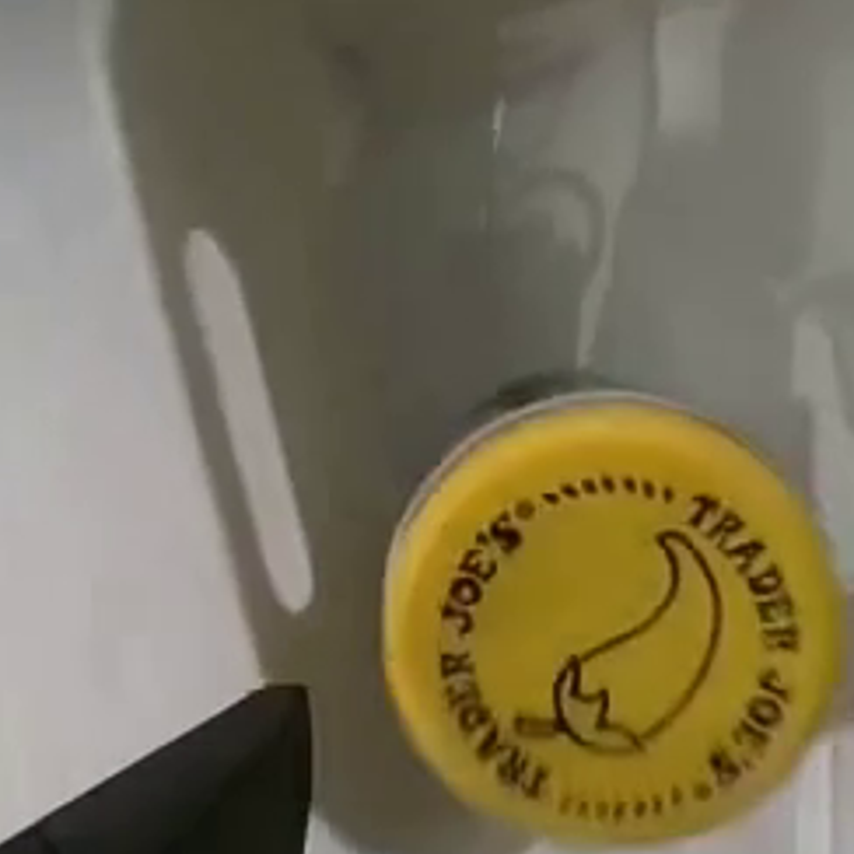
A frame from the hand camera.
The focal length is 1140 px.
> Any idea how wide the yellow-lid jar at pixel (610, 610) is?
1.9 inches
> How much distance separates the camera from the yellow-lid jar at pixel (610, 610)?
4.7 inches
